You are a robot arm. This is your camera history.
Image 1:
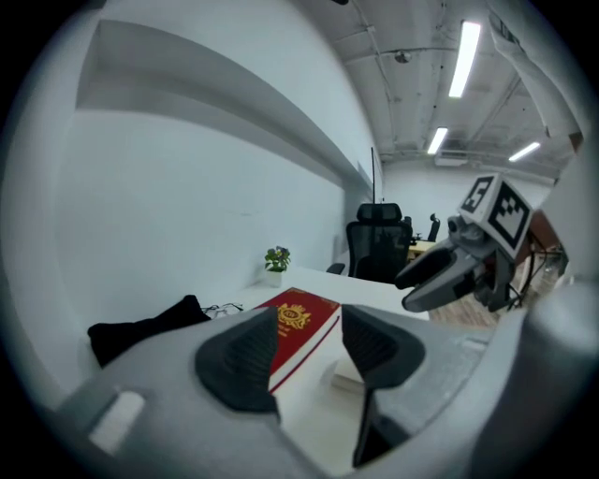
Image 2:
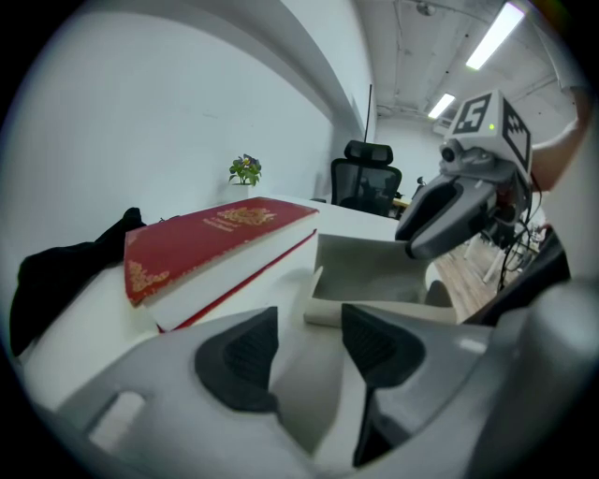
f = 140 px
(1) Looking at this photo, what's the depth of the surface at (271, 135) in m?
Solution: 0.512 meters
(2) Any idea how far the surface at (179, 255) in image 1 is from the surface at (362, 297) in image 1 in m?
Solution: 0.563 meters
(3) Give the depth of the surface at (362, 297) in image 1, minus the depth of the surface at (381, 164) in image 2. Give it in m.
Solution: -0.420 meters
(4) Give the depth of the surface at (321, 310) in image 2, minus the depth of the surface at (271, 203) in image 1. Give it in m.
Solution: -0.467 meters
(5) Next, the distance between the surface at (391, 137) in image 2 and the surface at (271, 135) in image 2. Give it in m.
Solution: 4.267 meters
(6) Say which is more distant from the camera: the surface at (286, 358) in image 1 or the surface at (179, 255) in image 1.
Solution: the surface at (179, 255) in image 1
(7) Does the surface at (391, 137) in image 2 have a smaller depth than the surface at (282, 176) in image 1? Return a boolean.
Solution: false
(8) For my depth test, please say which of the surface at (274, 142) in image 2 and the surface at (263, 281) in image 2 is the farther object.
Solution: the surface at (274, 142) in image 2
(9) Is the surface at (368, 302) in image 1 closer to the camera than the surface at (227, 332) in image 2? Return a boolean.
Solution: false
